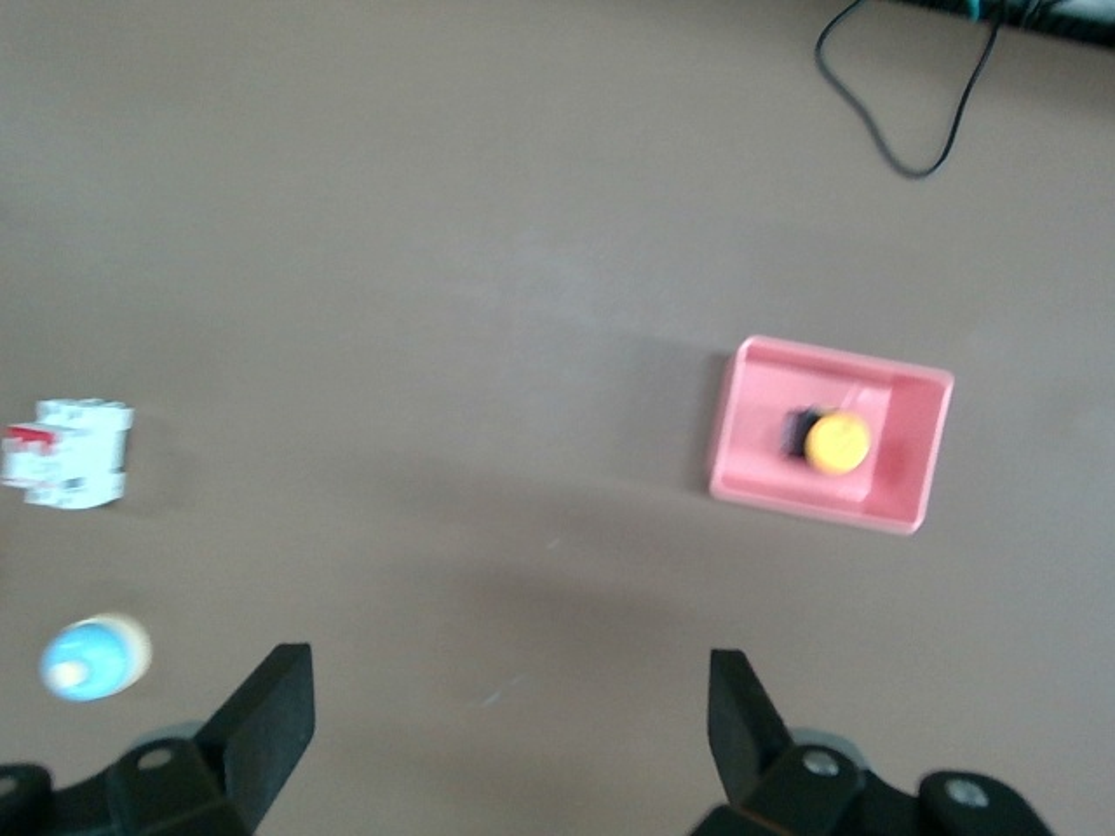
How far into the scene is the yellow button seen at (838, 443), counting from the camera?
Roughly 17.4 inches from the viewpoint.
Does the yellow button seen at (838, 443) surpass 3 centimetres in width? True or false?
True
